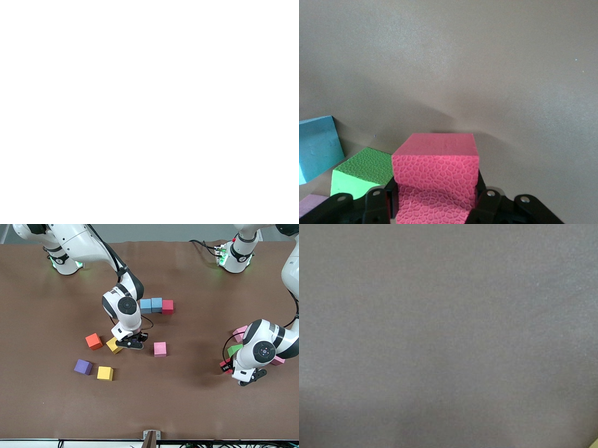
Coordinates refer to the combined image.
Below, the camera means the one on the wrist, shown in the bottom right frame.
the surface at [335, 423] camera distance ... 20.2 cm
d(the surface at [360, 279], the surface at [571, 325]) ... 10.2 cm
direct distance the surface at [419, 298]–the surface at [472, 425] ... 6.5 cm
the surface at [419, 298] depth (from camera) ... 20.4 cm
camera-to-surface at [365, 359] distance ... 20.4 cm
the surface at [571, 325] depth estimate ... 19.9 cm
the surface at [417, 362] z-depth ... 20.2 cm
